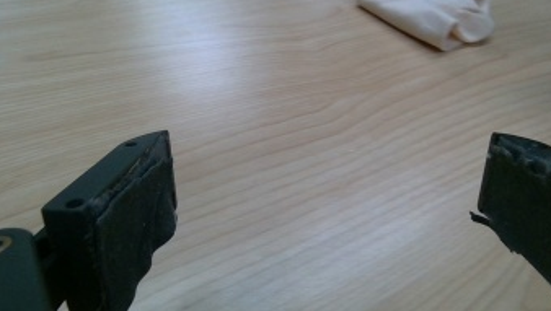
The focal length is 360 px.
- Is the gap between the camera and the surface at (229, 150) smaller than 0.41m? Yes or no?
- Yes
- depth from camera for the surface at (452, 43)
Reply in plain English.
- In camera coordinates, the surface at (452, 43) has a depth of 0.249m.
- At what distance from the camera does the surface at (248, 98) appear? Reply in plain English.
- The camera sees the surface at (248, 98) at a depth of 0.199m.
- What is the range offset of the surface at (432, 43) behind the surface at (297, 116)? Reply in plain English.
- Seen from the camera, the surface at (432, 43) lies further off than the surface at (297, 116) by about 0.051m.
